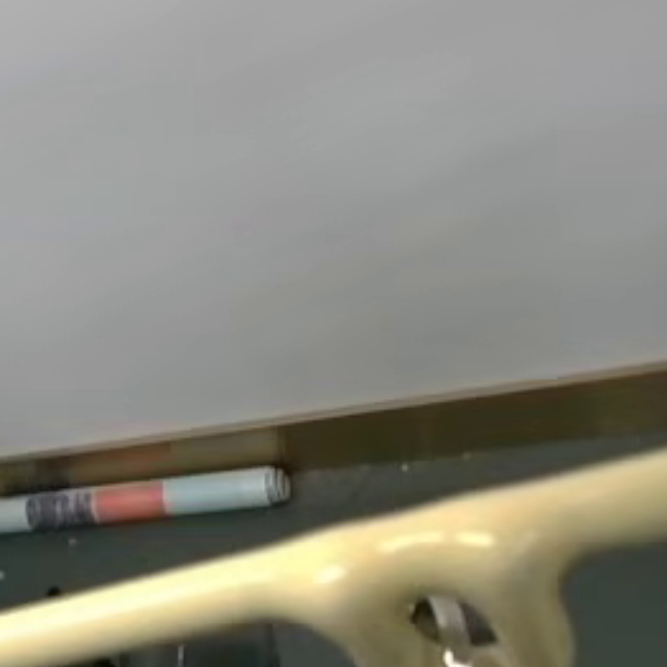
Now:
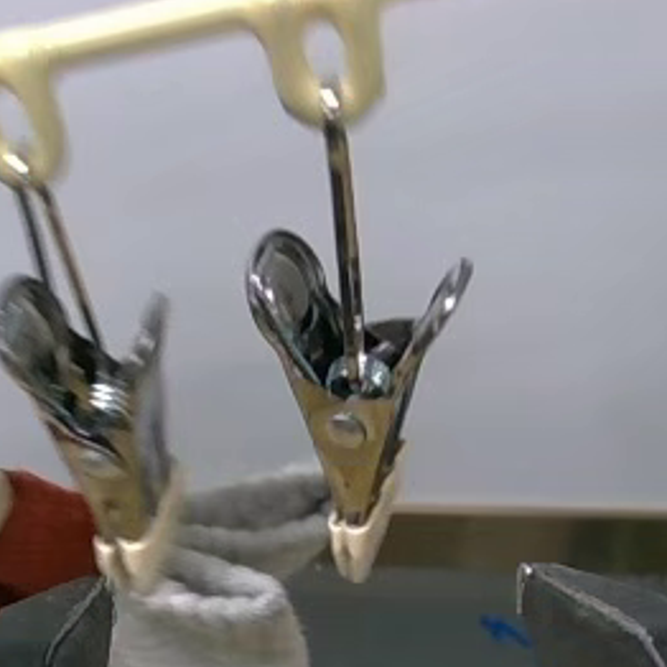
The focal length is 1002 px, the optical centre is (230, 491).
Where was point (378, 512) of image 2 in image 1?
moved
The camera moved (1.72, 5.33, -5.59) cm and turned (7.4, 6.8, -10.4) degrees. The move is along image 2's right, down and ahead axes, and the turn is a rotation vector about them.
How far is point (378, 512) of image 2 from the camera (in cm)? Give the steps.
In image 1: it moved, so can't triangulate
Depth by eye ≈ 18.3 cm
